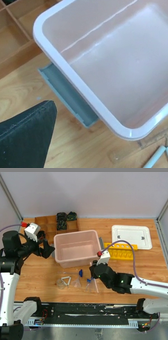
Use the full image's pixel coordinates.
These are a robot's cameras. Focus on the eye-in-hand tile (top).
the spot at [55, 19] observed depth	14 in.
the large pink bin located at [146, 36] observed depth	19 in.
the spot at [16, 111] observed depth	18 in.
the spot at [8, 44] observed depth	19 in.
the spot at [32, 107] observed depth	5 in.
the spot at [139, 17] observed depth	20 in.
